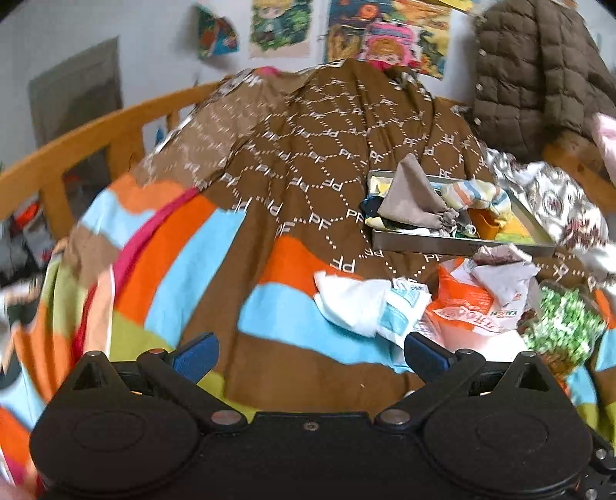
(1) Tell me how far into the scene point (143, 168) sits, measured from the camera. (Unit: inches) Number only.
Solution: 16.2
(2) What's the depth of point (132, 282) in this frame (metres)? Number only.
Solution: 0.245
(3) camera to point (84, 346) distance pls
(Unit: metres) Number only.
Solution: 0.193
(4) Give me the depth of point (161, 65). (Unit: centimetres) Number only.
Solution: 99.1
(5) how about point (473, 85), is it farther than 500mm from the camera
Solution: yes
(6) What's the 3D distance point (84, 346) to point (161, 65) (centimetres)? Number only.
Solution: 139.9
